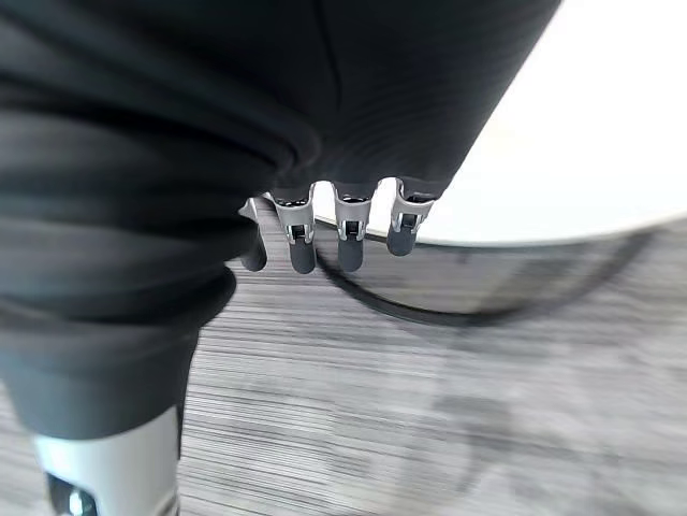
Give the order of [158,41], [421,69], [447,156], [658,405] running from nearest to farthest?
[158,41]
[421,69]
[447,156]
[658,405]

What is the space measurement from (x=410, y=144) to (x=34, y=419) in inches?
3.73

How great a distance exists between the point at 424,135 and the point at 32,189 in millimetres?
75

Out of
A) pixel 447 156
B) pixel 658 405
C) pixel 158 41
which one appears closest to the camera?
pixel 158 41

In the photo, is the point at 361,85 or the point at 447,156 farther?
the point at 447,156

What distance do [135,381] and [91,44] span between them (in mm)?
47

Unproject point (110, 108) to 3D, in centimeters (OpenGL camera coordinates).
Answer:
(-2.6, 2.0, -4.1)

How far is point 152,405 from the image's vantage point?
61 mm

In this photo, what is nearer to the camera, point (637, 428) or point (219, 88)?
point (219, 88)

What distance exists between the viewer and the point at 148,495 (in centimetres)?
6.7

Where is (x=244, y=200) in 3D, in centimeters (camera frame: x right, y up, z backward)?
(-1.6, 1.4, -6.6)

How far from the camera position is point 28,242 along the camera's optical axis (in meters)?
0.044

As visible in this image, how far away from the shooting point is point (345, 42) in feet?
0.165

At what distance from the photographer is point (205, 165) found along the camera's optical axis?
0.052 metres

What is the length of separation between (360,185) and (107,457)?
9.7cm

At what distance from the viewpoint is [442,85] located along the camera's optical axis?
2.60 inches

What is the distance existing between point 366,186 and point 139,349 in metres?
0.087

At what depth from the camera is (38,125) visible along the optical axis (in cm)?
3.9

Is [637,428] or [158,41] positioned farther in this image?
[637,428]

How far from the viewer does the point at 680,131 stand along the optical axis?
9.27 inches

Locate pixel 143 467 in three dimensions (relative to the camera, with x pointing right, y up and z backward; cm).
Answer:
(-3.5, -3.7, -6.5)

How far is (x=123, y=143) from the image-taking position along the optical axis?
0.042 metres
